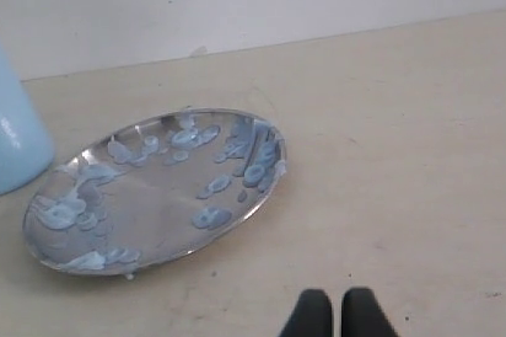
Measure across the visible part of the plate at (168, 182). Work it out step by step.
True span ≈ 20.5 cm
Edges: (25, 241), (282, 142)
Apparent span = √((282 - 25)² + (241 - 142)²) = 275 px
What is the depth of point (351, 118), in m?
0.541
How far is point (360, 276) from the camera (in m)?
0.376
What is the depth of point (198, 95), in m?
0.640
